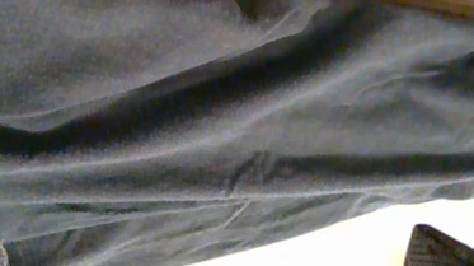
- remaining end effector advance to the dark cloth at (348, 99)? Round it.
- 14 centimeters or so.
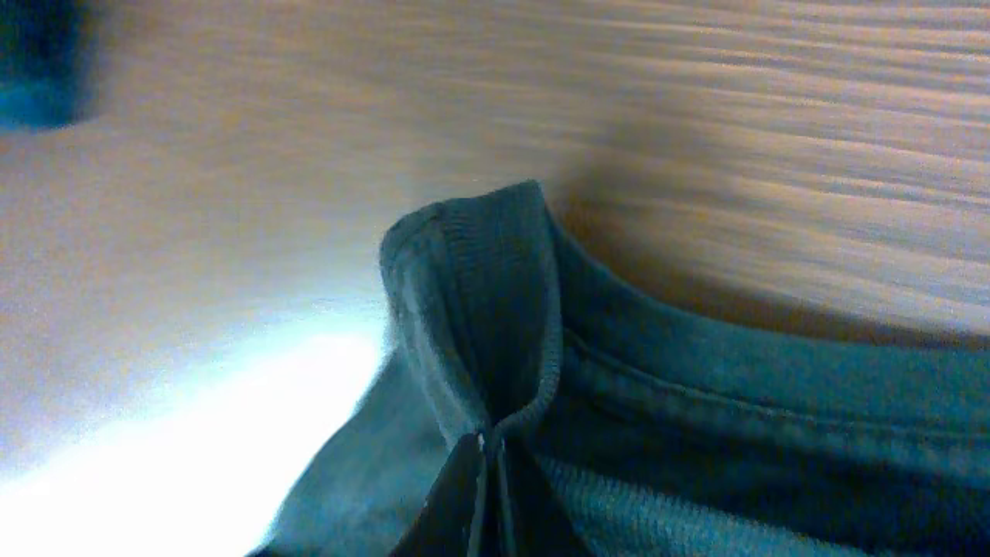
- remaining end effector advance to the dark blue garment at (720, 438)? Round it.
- 3 centimeters or so.
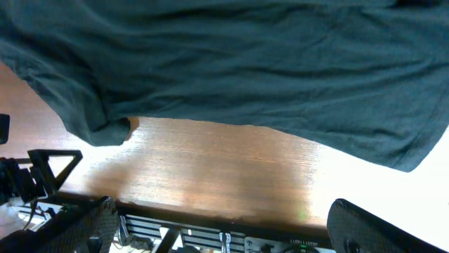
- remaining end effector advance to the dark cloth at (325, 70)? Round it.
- 22 centimeters or so.
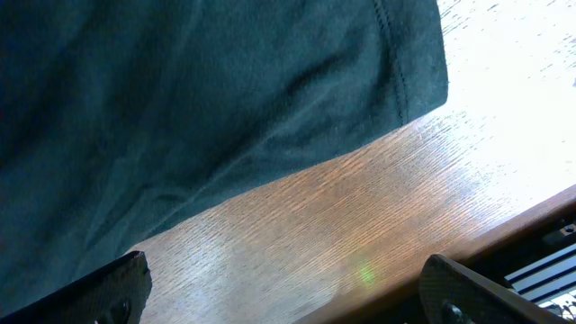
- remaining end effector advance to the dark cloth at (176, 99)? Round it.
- 7 centimeters or so.
